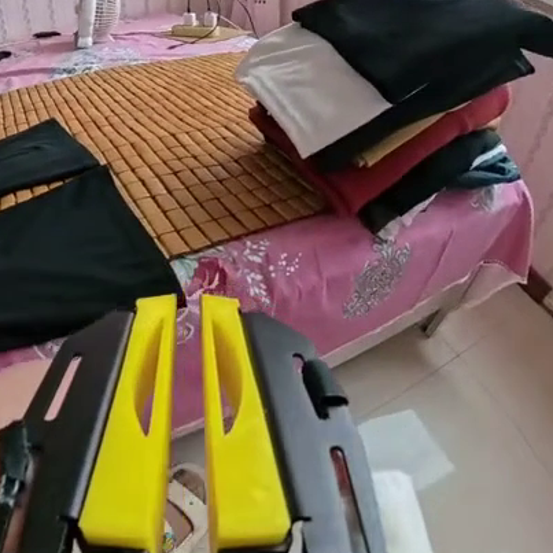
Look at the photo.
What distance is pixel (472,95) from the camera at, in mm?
Pixel (472,95) sits about 425 millimeters away.

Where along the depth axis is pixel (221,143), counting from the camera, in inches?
24.3 inches or so.

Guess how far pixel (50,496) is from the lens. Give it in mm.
That's 52 millimeters.

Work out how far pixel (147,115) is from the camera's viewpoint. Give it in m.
Estimated at 0.689 meters.

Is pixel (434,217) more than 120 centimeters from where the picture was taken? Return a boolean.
false

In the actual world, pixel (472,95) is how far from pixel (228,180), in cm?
Somewhere around 34.2 centimeters.

